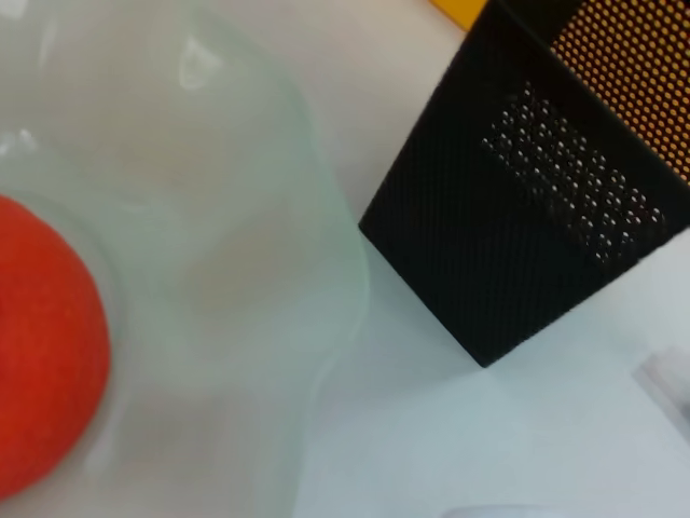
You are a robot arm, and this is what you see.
As far as I can tell, point [493, 322] is 22 cm from the camera.
Point [443, 305] lies at roughly 24 cm from the camera.
Point [449, 403] sits 23 cm from the camera.
Seen from the camera, point [79, 92] lies at a depth of 23 cm.
From the viewpoint of this photo, point [178, 139] is 23 cm away.
Seen from the camera, point [385, 371] lies at a depth of 23 cm.
As the crow flies, point [79, 92] to point [385, 371] is 15 cm.
Looking through the camera, point [438, 130] is about 19 cm away.
